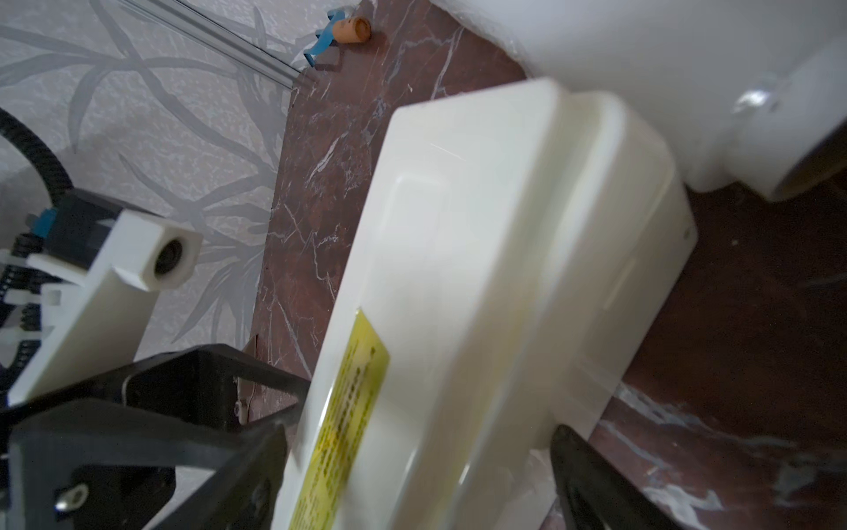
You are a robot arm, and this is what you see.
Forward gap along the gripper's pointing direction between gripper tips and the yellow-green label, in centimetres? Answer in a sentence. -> Ignoring sideways offset, the yellow-green label is ahead of the fingertips along the gripper's axis by 1.1 cm.
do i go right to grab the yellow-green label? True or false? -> False.
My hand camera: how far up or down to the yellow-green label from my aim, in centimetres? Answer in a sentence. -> In the gripper frame, the yellow-green label's up/down displacement from the approach line is 1.3 cm up.
